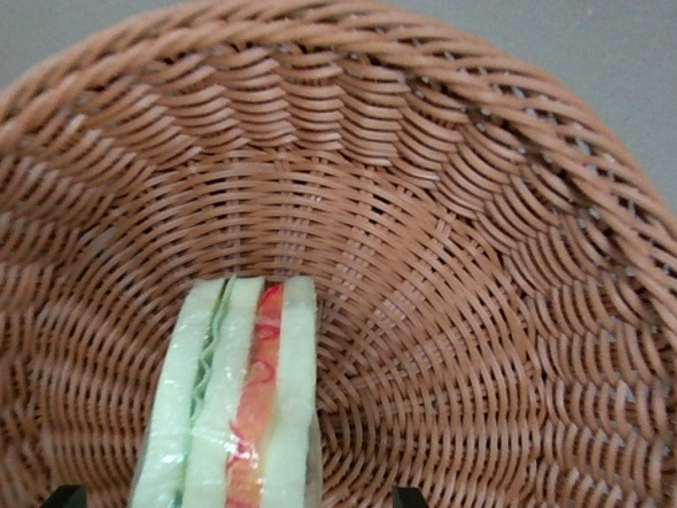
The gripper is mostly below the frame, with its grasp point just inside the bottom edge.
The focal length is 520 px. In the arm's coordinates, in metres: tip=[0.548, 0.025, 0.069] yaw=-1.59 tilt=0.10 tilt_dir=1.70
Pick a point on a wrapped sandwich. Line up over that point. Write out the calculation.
Wrapped sandwich: pixel (232, 483)
Where the gripper would land: (243, 495)
Gap right in the picture ≈ 0.000 m
Gap up in the picture ≈ 0.012 m
Picture right, in the arm's axes = (cos(yaw), sin(yaw)) = (cos(-1.59), sin(-1.59)) = (-0.019, -1.000)
Picture up, in the arm's axes = (-sin(yaw), cos(yaw)) = (1.000, -0.019)
Move = gap right × picture right + gap up × picture up = 0.000 × (-0.019, -1.000) + 0.012 × (1.000, -0.019) = (0.012, 0.000) m
Goal = tip + move = (0.548, 0.025) + (0.012, 0.000) = (0.560, 0.025) m
Length of the move = √(0.012² + 0.000²) = 0.012 m
Lined up before moving (within 0.02 m)? 0.012 < 0.02, so yes
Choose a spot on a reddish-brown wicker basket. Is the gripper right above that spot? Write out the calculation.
Reddish-brown wicker basket: pixel (494, 295)
Where the gripper would land: (243, 495)
Gap right in the picture ≈ 0.089 m
Gap up in the picture ≈ 0.057 m
Picture right, in the arm's axes = (cos(yaw), sin(yaw)) = (cos(-1.59), sin(-1.59)) = (-0.019, -1.000)
Picture up, in the arm's axes = (-sin(yaw), cos(yaw)) = (1.000, -0.019)
Move = gap right × picture right + gap up × picture up = 0.089 × (-0.019, -1.000) + 0.057 × (1.000, -0.019) = (0.055, -0.090) m
Goal = tip + move = (0.548, 0.025) + (0.055, -0.090) = (0.603, -0.065) m
Length of the move = √(0.055² + (-0.090)²) = 0.105 m
Lined up (within 0.02 m)? 0.105 ≥ 0.02, so no
